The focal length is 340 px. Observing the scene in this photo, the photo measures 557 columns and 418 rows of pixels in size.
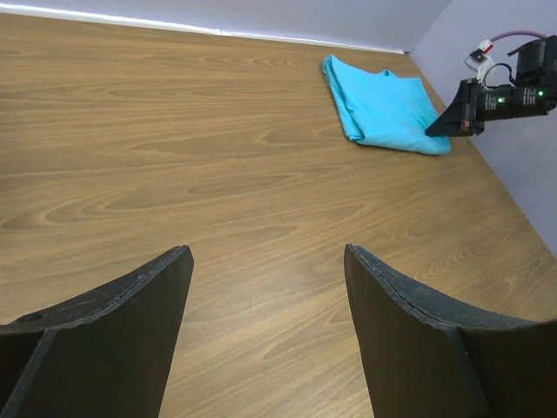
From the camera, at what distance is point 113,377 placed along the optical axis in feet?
0.269

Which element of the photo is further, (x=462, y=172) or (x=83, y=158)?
(x=462, y=172)

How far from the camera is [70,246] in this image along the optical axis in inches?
13.34

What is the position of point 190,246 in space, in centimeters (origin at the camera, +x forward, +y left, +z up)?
(39.1, 10.4, -3.7)

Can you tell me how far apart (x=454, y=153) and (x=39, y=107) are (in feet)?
2.440

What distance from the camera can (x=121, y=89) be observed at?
1.503 ft

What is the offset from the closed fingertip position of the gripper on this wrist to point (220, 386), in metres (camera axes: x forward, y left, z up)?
(0.184, 0.054, -0.153)

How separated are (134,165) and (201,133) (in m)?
0.107

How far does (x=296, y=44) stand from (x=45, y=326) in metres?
0.729

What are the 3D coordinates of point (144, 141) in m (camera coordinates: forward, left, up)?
(0.434, 0.174, 0.093)

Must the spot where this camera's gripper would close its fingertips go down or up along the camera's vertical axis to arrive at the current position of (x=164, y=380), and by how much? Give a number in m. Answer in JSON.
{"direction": "down", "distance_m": 0.041}

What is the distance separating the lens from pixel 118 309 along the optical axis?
3.31 inches

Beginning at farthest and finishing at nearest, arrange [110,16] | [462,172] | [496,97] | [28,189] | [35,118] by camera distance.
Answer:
[462,172] > [496,97] > [110,16] > [35,118] > [28,189]

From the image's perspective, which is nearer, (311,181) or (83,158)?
(83,158)

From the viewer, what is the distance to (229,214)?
1.418ft

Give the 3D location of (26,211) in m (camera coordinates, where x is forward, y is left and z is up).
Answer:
(0.338, 0.256, 0.003)

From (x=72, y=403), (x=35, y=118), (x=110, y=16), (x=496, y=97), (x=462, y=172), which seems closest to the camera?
(x=72, y=403)

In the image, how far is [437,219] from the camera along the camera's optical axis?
60.0 cm

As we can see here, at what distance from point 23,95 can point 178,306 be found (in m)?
0.412

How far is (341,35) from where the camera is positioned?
29.78 inches

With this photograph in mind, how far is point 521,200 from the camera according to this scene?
753mm

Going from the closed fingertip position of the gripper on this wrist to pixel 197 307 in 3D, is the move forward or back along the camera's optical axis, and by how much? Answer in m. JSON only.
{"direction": "forward", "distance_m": 0.212}

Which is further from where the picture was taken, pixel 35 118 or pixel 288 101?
pixel 288 101

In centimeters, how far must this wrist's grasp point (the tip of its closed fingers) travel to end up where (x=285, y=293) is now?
27.3

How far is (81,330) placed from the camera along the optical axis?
0.069 meters

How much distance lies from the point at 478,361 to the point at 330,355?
37.1cm
